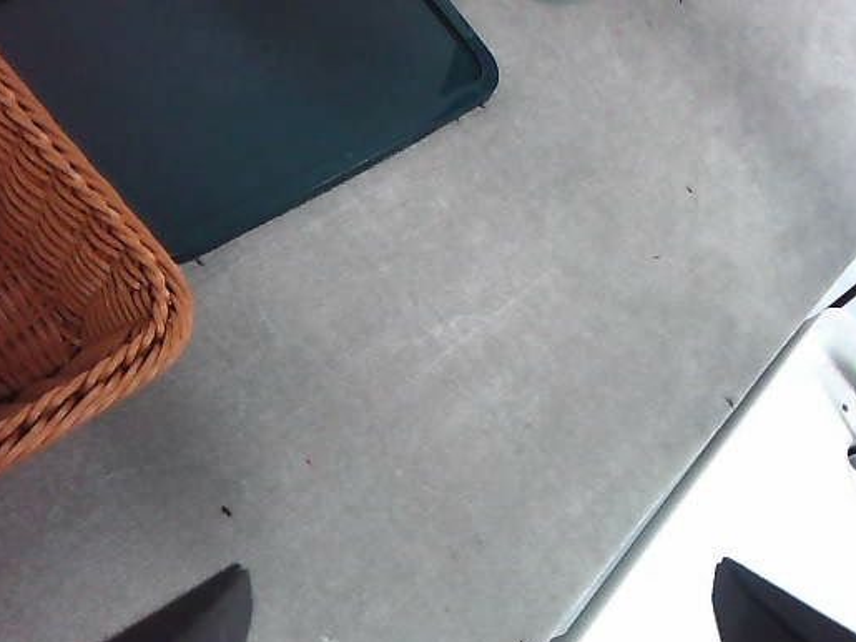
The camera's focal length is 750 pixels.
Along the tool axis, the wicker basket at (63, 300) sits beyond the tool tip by 207 mm.
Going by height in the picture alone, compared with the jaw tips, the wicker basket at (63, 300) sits higher.
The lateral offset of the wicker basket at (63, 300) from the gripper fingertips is 177 mm left.
